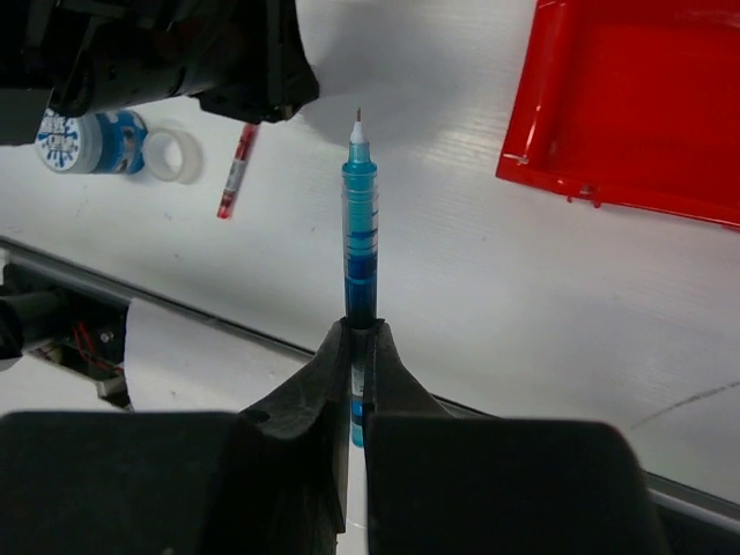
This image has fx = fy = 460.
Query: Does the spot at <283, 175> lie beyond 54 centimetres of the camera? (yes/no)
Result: No
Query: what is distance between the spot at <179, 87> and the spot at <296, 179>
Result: Roughly 16.6 centimetres.
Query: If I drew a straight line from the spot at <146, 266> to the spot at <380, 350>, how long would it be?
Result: 43.7 centimetres or so.
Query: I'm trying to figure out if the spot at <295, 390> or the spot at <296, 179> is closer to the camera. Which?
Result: Pretty sure it's the spot at <295, 390>.
